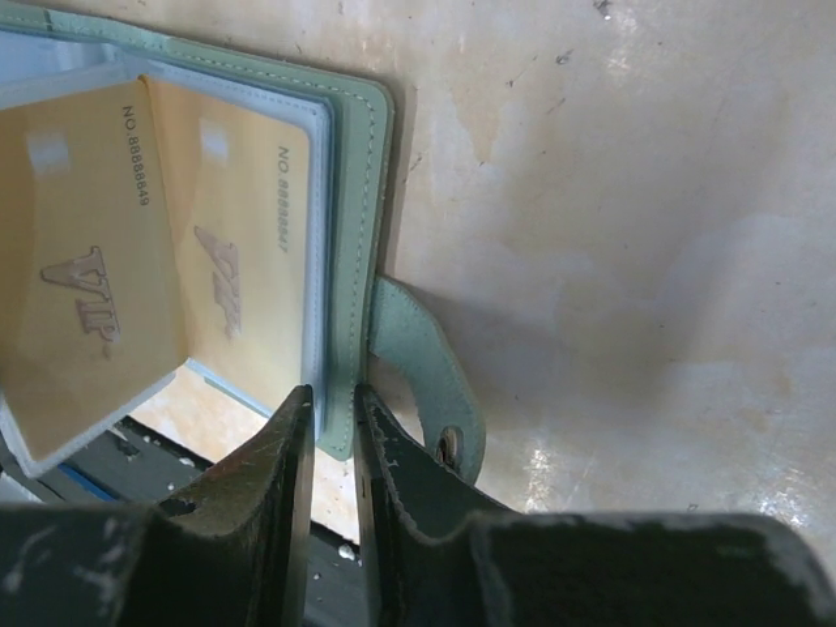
By how much should the gripper move forward to bring its tips level with the gold card @ x=37, y=175? No need to be exact.
19 millimeters
Give the lateral move that would center the gripper on the gold card @ x=37, y=175. No need to be exact.
62 millimeters to the left
